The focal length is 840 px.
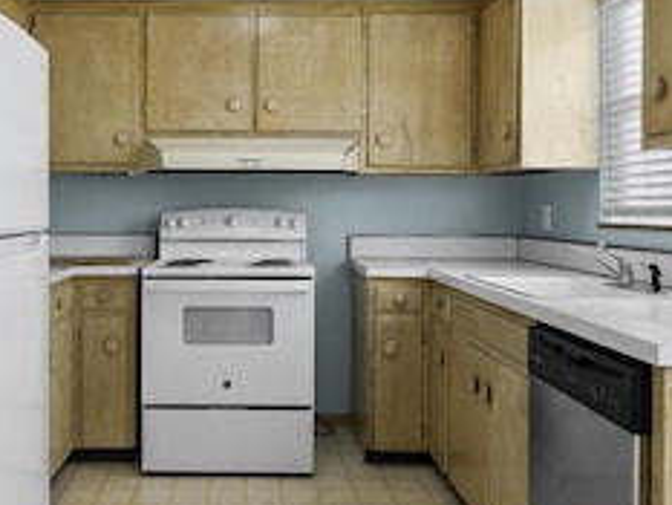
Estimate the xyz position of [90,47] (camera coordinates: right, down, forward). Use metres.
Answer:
(-1.21, -1.01, 3.98)

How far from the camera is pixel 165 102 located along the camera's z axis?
13.2 feet

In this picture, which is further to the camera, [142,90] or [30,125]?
[142,90]

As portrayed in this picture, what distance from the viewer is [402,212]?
4.51 metres

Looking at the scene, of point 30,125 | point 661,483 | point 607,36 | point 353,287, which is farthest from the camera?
point 353,287

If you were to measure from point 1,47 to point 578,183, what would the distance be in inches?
104

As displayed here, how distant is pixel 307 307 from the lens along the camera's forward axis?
379cm

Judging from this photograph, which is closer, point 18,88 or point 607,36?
point 18,88

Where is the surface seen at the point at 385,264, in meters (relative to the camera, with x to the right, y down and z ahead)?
(0.22, 0.05, 4.20)

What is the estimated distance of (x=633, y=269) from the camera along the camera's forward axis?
10.2ft

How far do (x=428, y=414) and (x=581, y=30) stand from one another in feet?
5.87

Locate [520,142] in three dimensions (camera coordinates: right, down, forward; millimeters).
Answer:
(751, -466, 3596)

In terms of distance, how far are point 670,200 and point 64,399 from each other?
8.39 ft

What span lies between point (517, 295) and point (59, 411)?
202 cm

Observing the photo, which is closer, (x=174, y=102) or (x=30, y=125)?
(x=30, y=125)

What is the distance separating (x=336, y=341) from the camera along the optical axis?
4.50 m

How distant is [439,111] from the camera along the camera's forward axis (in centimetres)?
418

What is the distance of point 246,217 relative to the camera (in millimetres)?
4267

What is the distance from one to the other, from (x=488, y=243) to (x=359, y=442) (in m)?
1.24

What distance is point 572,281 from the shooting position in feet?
10.8

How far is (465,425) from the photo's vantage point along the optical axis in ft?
10.7

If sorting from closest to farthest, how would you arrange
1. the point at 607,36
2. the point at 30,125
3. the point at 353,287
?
the point at 30,125, the point at 607,36, the point at 353,287

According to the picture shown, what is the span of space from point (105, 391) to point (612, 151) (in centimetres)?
245
